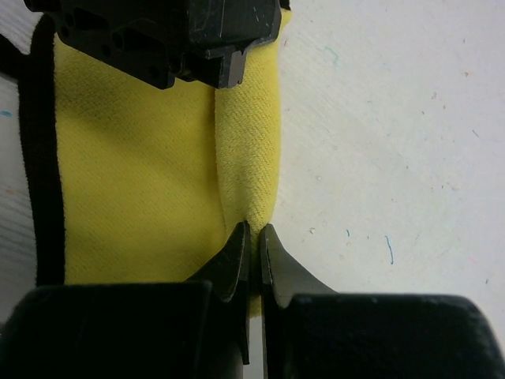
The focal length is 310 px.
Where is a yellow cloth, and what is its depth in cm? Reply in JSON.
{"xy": [163, 169], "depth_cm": 16.7}
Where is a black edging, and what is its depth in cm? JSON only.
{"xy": [35, 83], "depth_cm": 14.5}
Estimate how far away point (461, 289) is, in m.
0.281
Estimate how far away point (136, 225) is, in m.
0.166
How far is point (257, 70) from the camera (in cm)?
14.1
